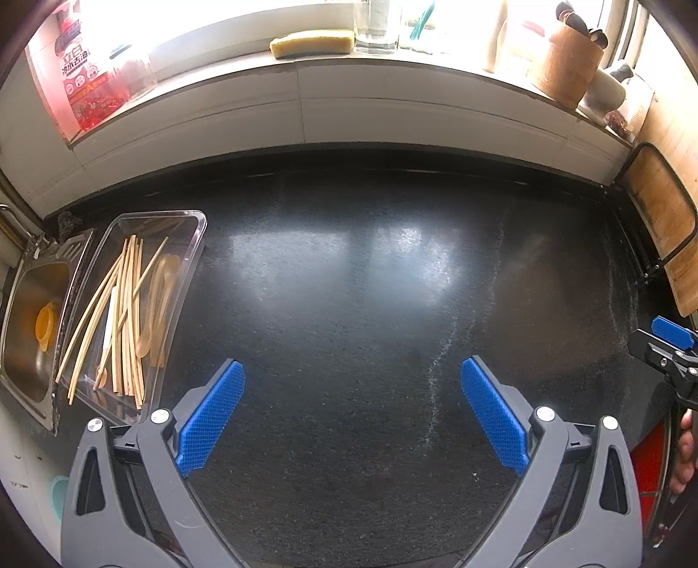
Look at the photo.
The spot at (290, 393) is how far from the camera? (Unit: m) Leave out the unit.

0.247

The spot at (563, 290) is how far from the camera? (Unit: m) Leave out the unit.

0.302

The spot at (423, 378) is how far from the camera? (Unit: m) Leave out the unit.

0.255

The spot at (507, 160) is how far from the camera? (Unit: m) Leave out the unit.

0.366

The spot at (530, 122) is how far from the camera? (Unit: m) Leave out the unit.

0.298

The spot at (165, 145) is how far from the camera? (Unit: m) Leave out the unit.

0.313

